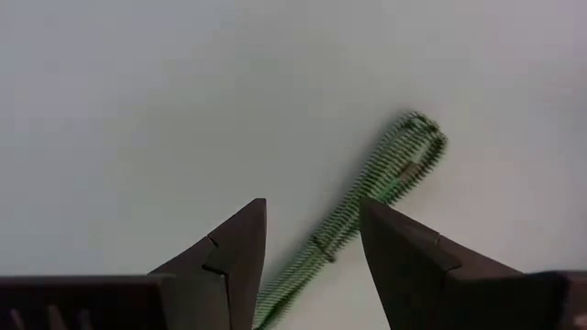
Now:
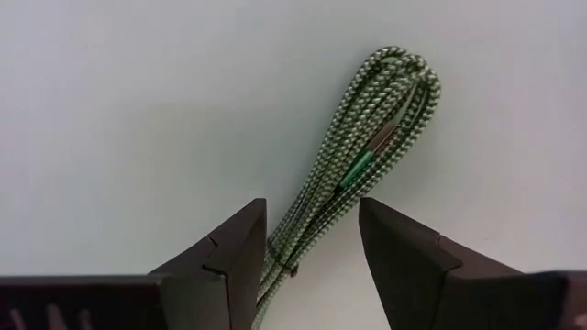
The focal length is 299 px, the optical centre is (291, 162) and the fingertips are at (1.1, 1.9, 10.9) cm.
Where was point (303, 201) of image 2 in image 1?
[347, 207]
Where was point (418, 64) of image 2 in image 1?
[435, 126]
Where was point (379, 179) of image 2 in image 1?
[403, 196]
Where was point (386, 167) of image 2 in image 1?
[408, 189]
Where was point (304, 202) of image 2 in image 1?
[348, 208]
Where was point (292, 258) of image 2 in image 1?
[334, 249]
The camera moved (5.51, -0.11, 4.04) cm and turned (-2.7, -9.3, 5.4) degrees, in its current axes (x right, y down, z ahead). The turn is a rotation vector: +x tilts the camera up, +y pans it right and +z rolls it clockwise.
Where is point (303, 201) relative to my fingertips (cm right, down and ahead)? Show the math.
In image 1: (347, 207)
Lens distortion: small
Without the rotation = (347, 207) rotated by (2.7, 9.3, -5.4) degrees = (402, 186)
Disparity in x = 402 − 303 = 99 px
Pixels from centre = 402 − 291 = 111 px
Depth = (focal length × move right − pixels from centre × move ahead) / disparity = (299 × 5.51 − 111 × 4.04) / 99 = (1647.49 − 448.44) / 99 = 1199.05 / 99 = 12.1 cm
Right of the camera = (x − centre x) × depth / focal length = (303 − 291) × 12.1 / 299 = 0.5 cm
Down from the camera = (y − centre y) × depth / focal length = (201 − 162) × 12.1 / 299 = 1.6 cm
Offset = (right, down, depth) − fingertips = (0.5, 1.6, 12.1) − (1.1, 1.9, 10.9) = (-0.6, -0.3, 1.2) cm
Between the fingers? maybe
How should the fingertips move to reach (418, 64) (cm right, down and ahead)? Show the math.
In image 1: (435, 126)
Lens distortion: small
Without the rotation = (435, 126) rotated by (2.7, 9.3, -5.4) degrees = (497, 90)
Disparity in x = 497 − 418 = 79 px
Pixels from centre = 497 − 291 = 206 px
Depth = (focal length × move right − pixels from centre × move ahead) / disparity = (299 × 5.51 − 206 × 4.04) / 79 = (1647.49 − 832.24) / 79 = 815.25 / 79 = 10.3 cm
Right of the camera = (x − centre x) × depth / focal length = (418 − 291) × 10.3 / 299 = 4.4 cm
Down from the camera = (y − centre y) × depth / focal length = (64 − 162) × 10.3 / 299 = -3.4 cm
Offset = (right, down, depth) − fingertips = (4.4, -3.4, 10.3) − (1.1, 1.9, 10.9) = (3.3, -5.3, -0.6) cm
Between the fingers? no
